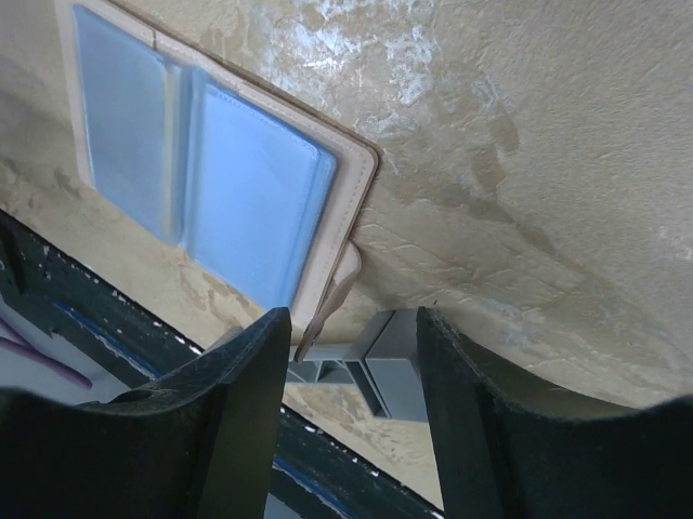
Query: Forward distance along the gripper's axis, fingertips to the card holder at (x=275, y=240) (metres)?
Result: 0.043
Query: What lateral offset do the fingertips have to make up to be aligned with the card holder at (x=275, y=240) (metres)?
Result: left by 0.033
